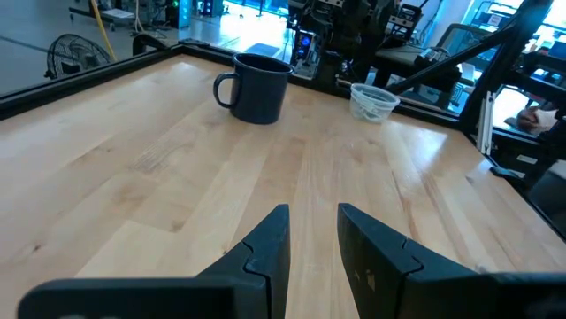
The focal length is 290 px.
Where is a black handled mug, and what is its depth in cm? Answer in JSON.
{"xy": [260, 75], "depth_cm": 43.2}
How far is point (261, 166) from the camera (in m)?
0.377
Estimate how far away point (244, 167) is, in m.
0.367
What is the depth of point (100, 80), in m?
0.475
